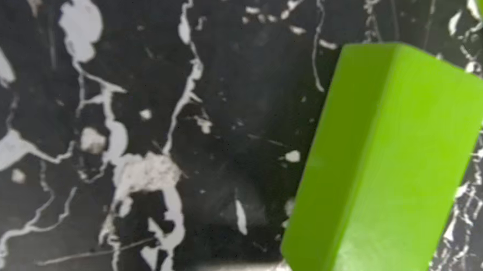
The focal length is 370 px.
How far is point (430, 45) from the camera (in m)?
0.108
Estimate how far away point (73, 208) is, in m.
0.090
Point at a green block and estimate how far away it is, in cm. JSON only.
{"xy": [405, 109], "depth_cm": 7.6}
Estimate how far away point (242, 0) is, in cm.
9.0
